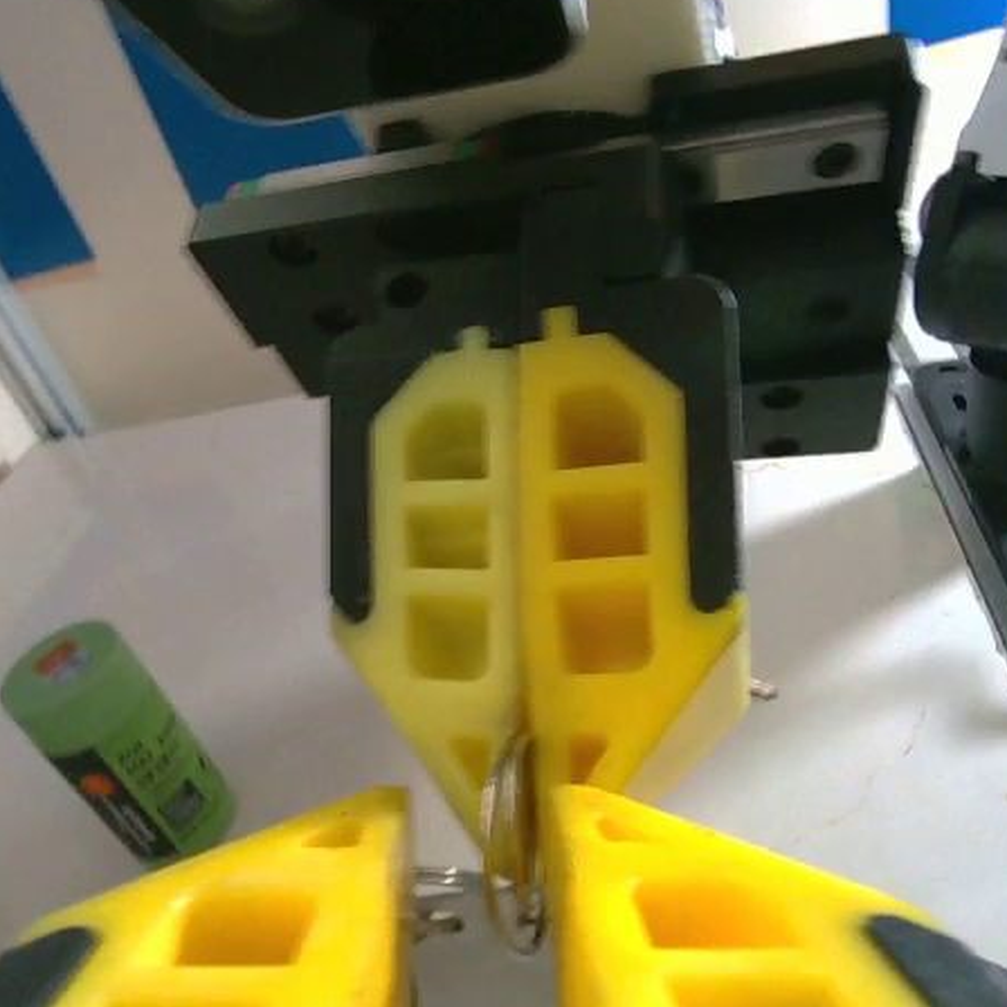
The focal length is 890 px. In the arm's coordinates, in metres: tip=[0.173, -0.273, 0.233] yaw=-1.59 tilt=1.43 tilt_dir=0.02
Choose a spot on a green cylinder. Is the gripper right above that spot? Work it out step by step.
Green cylinder: pixel (82, 695)
Where the gripper would land: (484, 843)
Offset right in the picture ≈ -0.187 m
Offset up in the picture ≈ 0.174 m
Picture right, in the arm's axes = (cos(yaw), sin(yaw)) = (cos(-1.59), sin(-1.59)) = (-0.019, -1.000)
Picture up, in the arm's axes = (-sin(yaw), cos(yaw)) = (1.000, -0.019)
Move = offset right × picture right + offset up × picture up = -0.187 × (-0.019, -1.000) + 0.174 × (1.000, -0.019) = (0.178, 0.184) m
Goal = tip + move = (0.173, -0.273) + (0.178, 0.184) = (0.351, -0.089) m
Length of the move = √(0.178² + 0.184²) = 0.256 m
Lined up (within 0.02 m)? 0.256 ≥ 0.02, so no
